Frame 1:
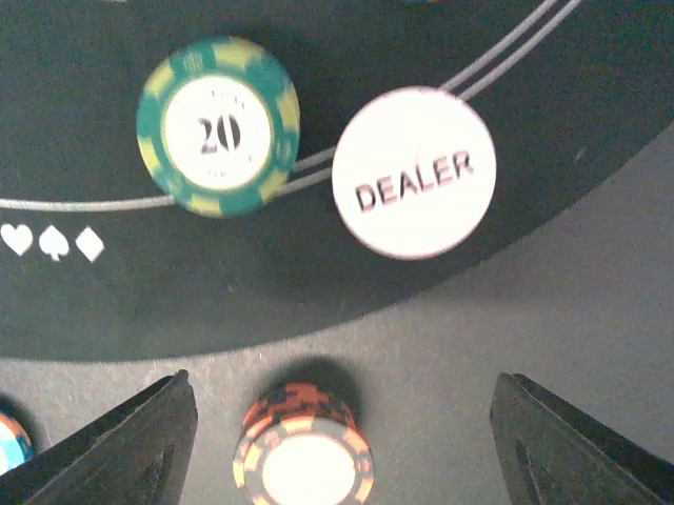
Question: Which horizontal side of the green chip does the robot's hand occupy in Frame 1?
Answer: right

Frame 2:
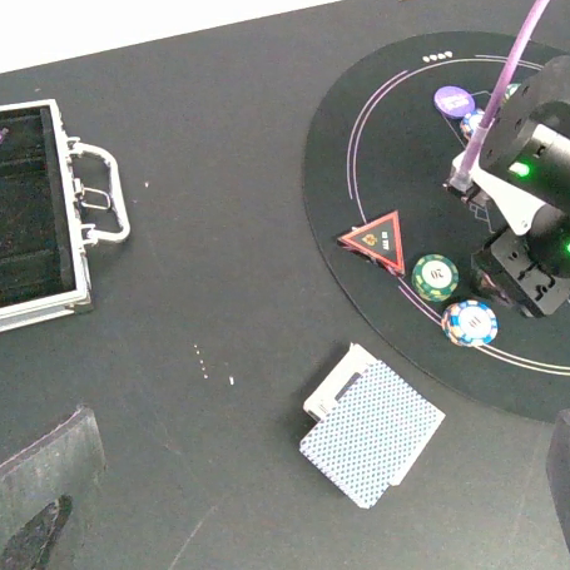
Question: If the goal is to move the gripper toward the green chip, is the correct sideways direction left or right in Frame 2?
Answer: right

